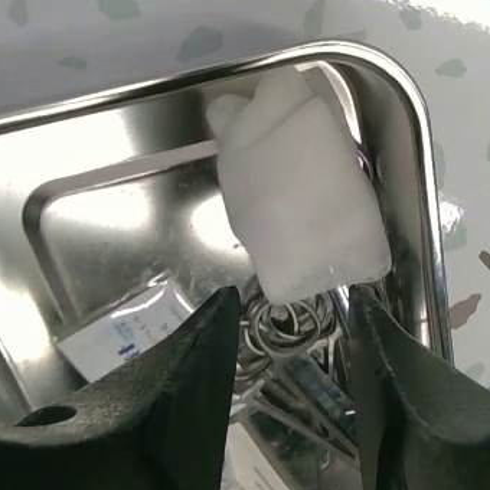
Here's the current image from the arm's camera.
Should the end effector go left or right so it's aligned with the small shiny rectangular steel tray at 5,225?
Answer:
left
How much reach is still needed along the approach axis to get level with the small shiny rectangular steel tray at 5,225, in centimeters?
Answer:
3.5 centimeters
